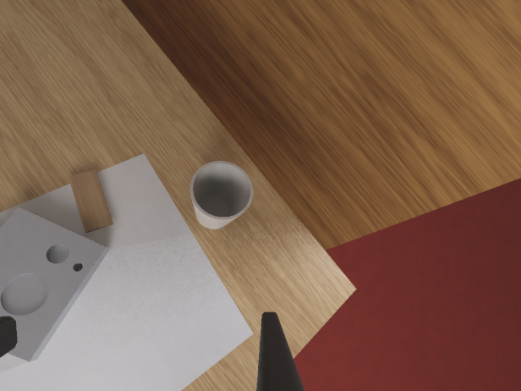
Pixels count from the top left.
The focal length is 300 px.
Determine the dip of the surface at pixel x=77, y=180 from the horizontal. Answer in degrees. 0°
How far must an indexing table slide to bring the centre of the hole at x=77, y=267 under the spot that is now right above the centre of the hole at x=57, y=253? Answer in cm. 2.5 cm
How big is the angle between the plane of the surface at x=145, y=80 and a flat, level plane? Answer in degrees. 0°
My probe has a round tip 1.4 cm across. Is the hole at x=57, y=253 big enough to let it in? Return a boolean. true
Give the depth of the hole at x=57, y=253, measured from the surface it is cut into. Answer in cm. 0.9 cm
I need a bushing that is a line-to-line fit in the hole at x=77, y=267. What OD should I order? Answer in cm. 0.9 cm
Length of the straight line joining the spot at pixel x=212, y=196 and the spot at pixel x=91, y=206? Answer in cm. 14.2 cm
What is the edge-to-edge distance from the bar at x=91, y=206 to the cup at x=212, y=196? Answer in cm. 9.5 cm
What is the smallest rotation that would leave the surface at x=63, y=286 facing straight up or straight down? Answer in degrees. 0°
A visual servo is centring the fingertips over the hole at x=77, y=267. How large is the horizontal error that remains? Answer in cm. 10.4 cm
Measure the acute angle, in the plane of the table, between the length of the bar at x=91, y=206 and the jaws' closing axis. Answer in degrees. 67°
